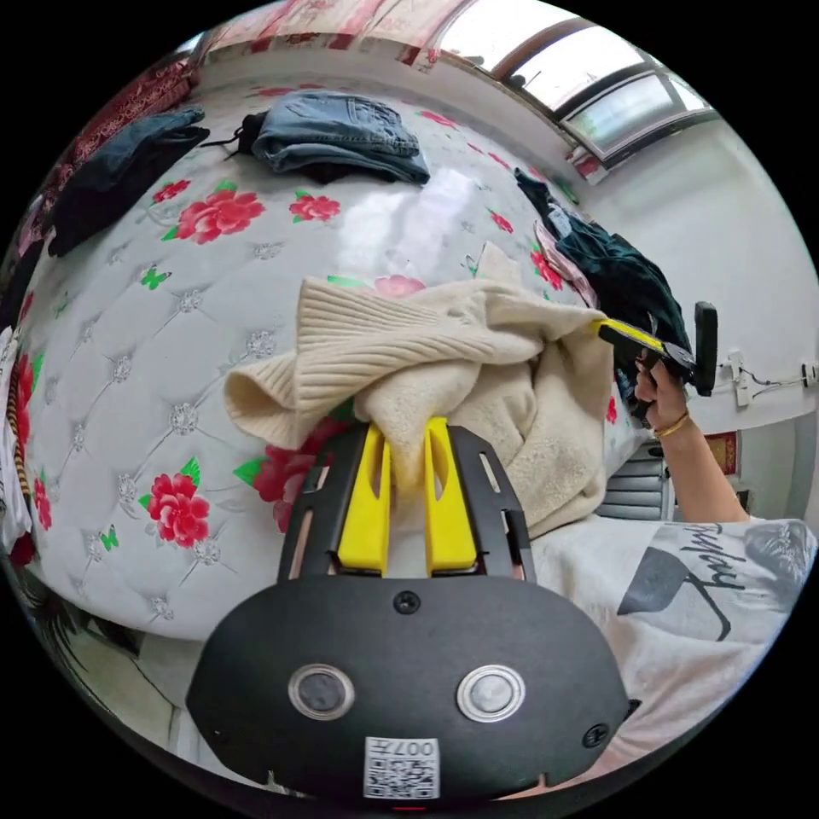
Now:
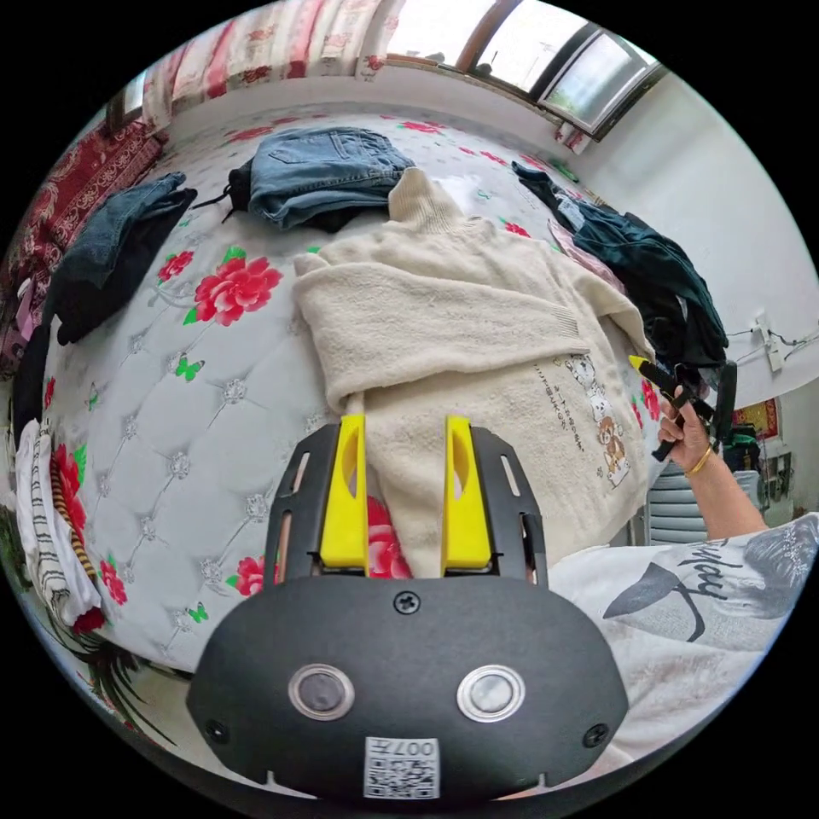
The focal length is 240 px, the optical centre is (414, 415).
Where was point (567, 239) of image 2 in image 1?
[550, 242]
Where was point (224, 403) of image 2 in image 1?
[178, 311]
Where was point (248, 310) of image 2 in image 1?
[225, 233]
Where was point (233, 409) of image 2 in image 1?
[184, 317]
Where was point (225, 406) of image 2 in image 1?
[178, 314]
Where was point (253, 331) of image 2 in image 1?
[224, 250]
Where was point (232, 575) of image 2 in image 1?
[146, 494]
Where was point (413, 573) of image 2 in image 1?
hidden
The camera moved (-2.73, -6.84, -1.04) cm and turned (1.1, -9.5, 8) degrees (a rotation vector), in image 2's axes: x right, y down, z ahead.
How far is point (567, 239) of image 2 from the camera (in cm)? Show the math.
Match in image 1: (550, 242)
Lens distortion: too large to triangulate
Depth ~ 56.0 cm
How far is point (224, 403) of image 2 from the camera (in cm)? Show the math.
Match in image 1: (178, 311)
Lens distortion: too large to triangulate
Depth ~ 24.8 cm
